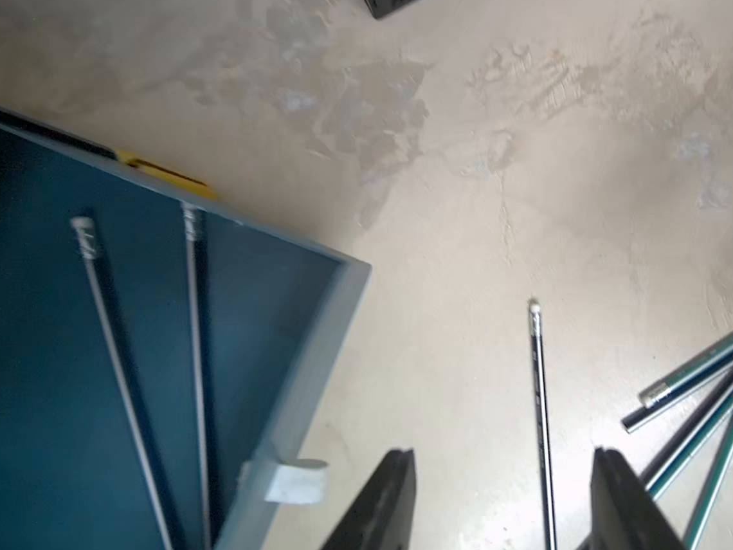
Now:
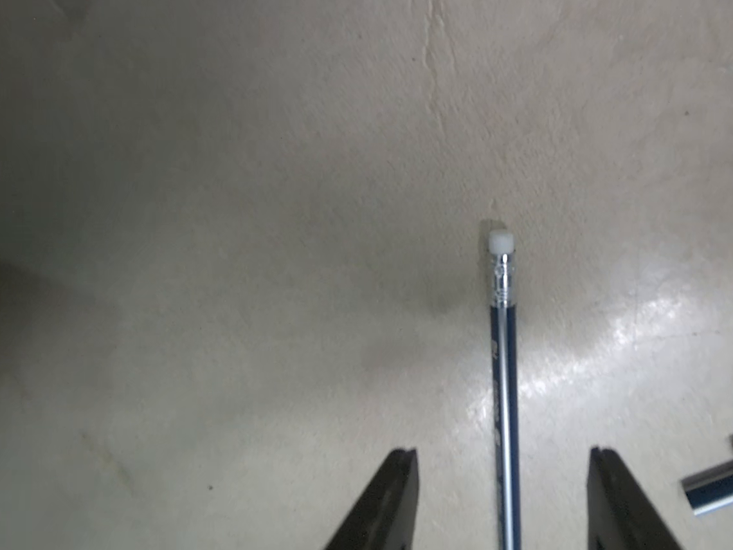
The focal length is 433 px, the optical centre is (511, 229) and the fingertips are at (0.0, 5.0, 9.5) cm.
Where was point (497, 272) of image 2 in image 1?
[534, 320]
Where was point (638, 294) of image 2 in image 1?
[591, 328]
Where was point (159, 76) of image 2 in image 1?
[397, 249]
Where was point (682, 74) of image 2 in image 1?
[596, 242]
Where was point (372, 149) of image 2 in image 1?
[482, 273]
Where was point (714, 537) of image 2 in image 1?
[640, 446]
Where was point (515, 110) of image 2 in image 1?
[538, 257]
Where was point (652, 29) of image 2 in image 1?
[583, 227]
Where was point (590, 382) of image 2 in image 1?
[575, 370]
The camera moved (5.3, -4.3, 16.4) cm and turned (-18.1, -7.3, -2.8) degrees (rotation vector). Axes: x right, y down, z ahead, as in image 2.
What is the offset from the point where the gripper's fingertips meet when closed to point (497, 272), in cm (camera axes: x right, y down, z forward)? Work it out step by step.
Match in image 1: (534, 320)
Lens distortion: small
Without the rotation = (534, 320) rotated by (18.1, 7.3, 2.8) degrees = (588, 184)
Disparity in x = 588 - 497 = 91 px
Pixels from centre = 588 - 511 = 77 px
Depth = (focal length * move right - pixels from centre * move ahead) / disparity = (433 * 5.3 - 77 * 16.4) / 91 = (2294.9 - 1262.8) / 91 = 1032.1 / 91 = 11.3 cm
Right of the camera = (x - centre x) * depth / focal length = (497 - 511) * 11.3 / 433 = -0.4 cm
Down from the camera = (y - centre y) * depth / focal length = (272 - 229) * 11.3 / 433 = 1.1 cm
Offset = (right, down, depth) - fingertips = (-0.4, 1.1, 11.3) - (0.0, 5.0, 9.5) = (-0.4, -3.9, 1.8) cm
Would closing now pinch that exact spot? no
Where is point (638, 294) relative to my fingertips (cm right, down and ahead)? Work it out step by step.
Match in image 1: (591, 328)
Lens distortion: small, but non-square pixels can throw off triangulation
Estimated depth: about 11.8 cm
Right of the camera = (x - centre x) * depth / focal length = (638 - 511) * 11.8 / 433 = 3.5 cm
Down from the camera = (y - centre y) * depth / focal length = (294 - 229) * 11.8 / 433 = 1.8 cm
Offset = (right, down, depth) - fingertips = (3.5, 1.8, 11.8) - (0.0, 5.0, 9.5) = (3.5, -3.2, 2.3) cm
Would closing now pinch that exact spot? no
